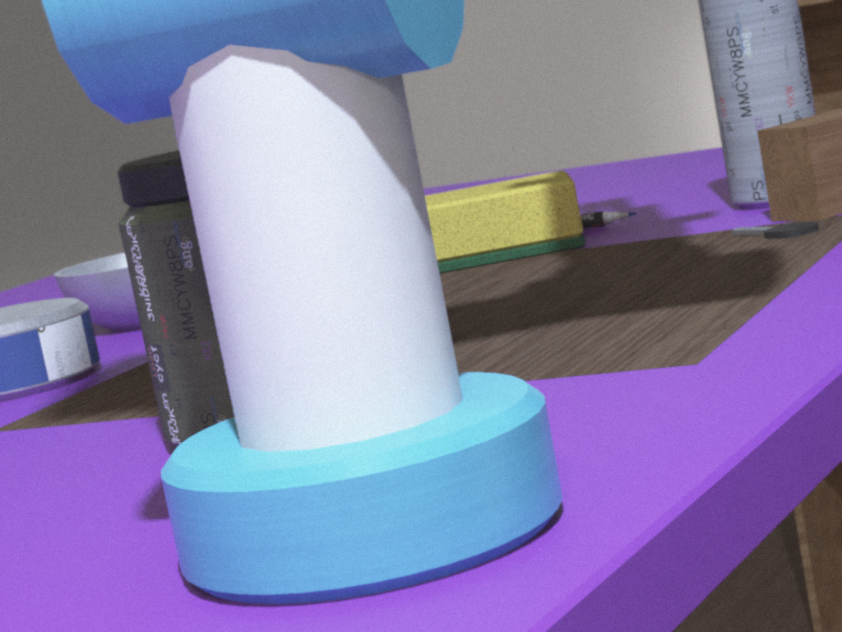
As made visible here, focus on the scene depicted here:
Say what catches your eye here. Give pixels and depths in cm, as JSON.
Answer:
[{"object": "key", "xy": [779, 230], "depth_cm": 93.9}]

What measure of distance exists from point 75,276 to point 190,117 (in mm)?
555

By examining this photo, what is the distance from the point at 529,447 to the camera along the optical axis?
0.499 meters

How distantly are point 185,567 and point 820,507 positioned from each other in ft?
6.665

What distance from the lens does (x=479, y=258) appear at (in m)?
1.041

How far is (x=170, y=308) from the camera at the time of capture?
669 millimetres

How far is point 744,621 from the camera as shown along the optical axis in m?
2.567

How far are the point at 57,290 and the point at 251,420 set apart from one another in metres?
0.852

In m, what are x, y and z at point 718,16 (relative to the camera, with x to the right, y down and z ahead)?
(0.161, -0.163, 1.045)

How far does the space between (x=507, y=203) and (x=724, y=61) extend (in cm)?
14.3

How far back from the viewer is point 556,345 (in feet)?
2.523

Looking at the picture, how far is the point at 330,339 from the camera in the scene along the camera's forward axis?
490mm

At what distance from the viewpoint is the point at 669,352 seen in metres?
0.711

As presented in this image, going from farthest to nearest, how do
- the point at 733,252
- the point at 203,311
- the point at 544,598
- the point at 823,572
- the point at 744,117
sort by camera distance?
the point at 823,572 → the point at 744,117 → the point at 733,252 → the point at 203,311 → the point at 544,598

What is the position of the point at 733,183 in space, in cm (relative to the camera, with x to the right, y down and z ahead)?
(17.3, -7.3, 106.8)

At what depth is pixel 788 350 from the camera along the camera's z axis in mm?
675

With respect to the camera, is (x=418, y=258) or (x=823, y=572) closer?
(x=418, y=258)

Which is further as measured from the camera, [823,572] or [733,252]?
[823,572]
